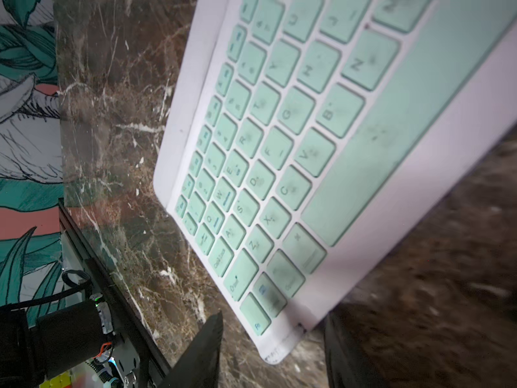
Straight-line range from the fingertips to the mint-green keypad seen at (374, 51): 105 mm.
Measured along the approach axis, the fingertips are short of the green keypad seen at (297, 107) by 37 mm.
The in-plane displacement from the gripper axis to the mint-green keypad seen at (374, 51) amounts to 34 mm to the right and 97 mm up.
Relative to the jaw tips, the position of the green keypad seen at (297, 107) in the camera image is higher.
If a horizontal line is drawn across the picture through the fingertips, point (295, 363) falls below it.
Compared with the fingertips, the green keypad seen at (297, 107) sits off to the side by 10 mm to the right.
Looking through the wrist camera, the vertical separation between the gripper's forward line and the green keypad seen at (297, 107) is 79 mm up.
